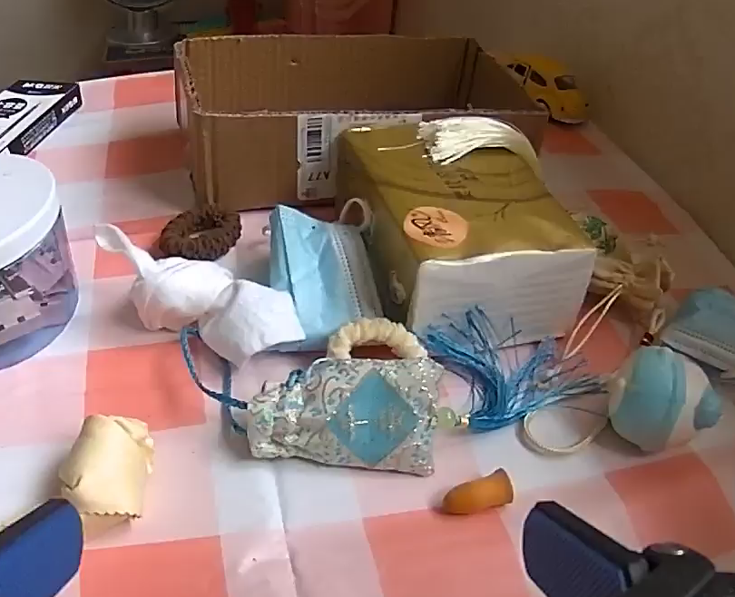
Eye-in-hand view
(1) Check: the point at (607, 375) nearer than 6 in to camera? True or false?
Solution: false
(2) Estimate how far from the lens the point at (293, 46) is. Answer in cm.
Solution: about 47.6 cm
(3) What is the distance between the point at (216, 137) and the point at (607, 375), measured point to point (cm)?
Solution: about 24.4 cm
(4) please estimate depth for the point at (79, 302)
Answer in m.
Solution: about 0.338 m
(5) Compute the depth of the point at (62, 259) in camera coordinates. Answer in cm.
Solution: about 31.2 cm
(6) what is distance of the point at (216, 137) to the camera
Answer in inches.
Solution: about 14.4 in
